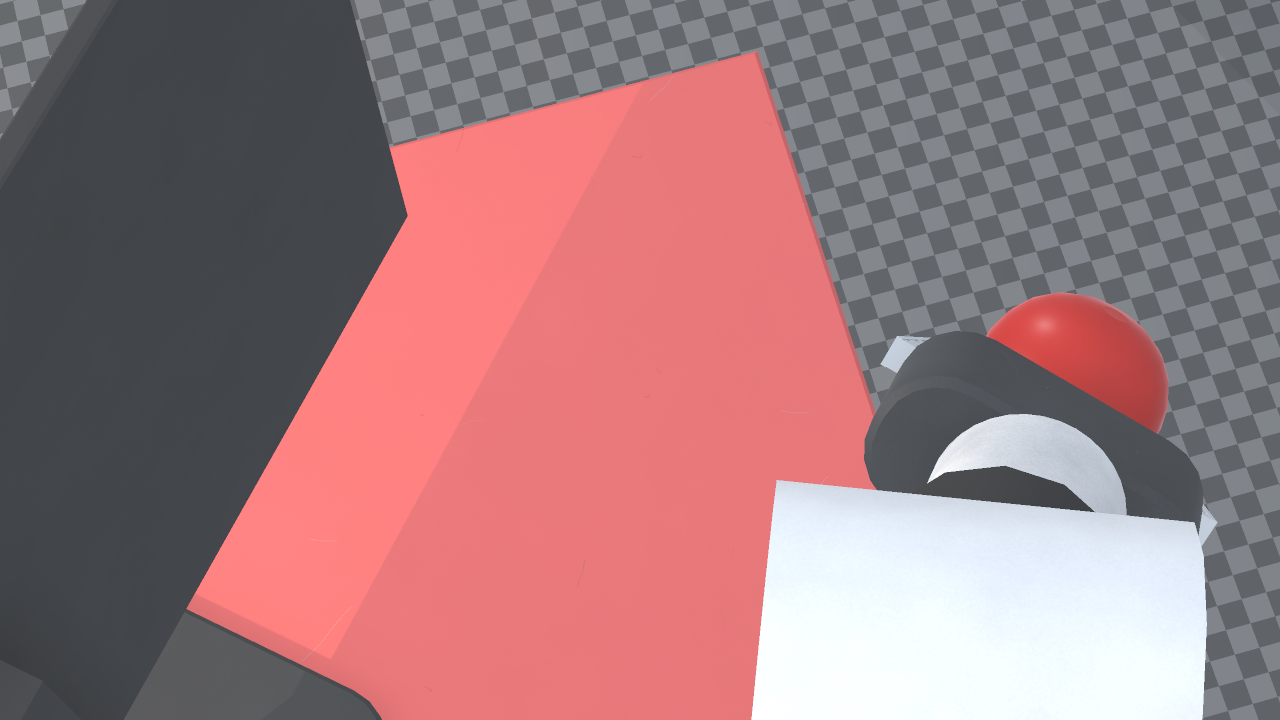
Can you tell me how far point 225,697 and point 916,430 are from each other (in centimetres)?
39.3

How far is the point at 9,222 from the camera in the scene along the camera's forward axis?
75.0cm

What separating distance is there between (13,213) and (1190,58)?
1.49 metres

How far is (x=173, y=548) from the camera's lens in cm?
100.7

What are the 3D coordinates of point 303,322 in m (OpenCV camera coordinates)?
(-0.130, -0.014, 1.038)

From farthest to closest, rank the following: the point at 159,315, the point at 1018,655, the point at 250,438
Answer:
the point at 250,438, the point at 159,315, the point at 1018,655

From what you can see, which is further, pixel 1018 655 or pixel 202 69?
pixel 202 69

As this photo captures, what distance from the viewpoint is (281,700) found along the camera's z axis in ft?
3.69

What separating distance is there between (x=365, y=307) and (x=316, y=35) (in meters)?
0.29

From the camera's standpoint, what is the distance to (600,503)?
3.812ft

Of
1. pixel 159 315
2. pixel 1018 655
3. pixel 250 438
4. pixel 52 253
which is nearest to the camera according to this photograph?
pixel 1018 655

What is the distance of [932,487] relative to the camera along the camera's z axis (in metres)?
0.77

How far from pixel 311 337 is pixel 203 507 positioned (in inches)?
3.26

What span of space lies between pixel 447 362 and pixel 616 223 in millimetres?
99

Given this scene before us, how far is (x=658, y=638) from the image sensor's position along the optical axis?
114.0 centimetres

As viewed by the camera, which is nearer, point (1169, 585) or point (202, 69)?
point (1169, 585)

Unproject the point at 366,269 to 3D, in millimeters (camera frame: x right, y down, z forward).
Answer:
(-110, -37, 1086)

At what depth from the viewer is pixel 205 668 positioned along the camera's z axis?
1.13 m

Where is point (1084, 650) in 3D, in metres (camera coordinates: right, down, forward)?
(0.111, 0.073, 0.673)

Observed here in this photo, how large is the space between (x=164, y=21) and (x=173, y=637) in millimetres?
411

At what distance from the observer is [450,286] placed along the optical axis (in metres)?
1.20

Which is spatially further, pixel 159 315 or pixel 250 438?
pixel 250 438

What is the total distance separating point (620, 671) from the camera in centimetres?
113.6
